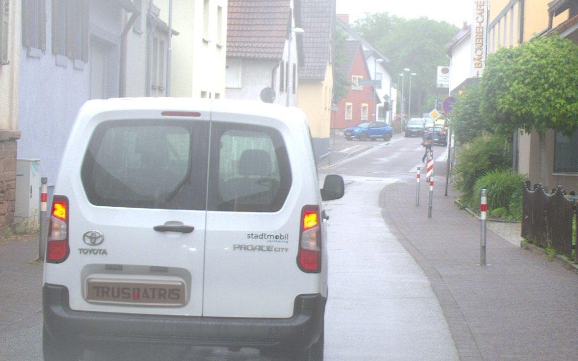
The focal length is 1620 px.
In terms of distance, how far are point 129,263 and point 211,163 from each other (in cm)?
75

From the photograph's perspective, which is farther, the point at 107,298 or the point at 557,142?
the point at 557,142

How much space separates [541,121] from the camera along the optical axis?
3370 centimetres

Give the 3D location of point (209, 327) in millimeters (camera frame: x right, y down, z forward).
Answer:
(-464, 856, 9540)

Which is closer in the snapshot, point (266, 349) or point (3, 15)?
point (266, 349)

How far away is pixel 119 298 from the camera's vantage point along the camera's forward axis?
9550mm

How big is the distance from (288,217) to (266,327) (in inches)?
25.9

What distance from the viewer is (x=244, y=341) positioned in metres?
9.44

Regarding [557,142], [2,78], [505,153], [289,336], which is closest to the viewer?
[289,336]

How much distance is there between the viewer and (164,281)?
9.54 meters

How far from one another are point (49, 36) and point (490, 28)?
139 ft

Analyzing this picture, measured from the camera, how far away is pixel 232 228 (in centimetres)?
957

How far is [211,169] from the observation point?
9.63m

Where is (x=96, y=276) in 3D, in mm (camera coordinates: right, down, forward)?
(-1134, 559, 9576)

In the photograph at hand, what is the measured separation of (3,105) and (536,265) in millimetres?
7067

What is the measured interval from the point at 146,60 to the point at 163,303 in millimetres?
28657

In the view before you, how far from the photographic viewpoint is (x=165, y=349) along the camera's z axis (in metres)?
9.54

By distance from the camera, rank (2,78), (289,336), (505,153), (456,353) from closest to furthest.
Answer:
1. (289,336)
2. (456,353)
3. (2,78)
4. (505,153)

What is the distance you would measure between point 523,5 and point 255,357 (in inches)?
1815

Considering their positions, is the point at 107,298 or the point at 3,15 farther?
the point at 3,15

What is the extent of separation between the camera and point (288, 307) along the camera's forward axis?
959 cm

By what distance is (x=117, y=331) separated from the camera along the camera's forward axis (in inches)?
374

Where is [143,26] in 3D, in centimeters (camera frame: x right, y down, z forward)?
(-327, -345, 3653)
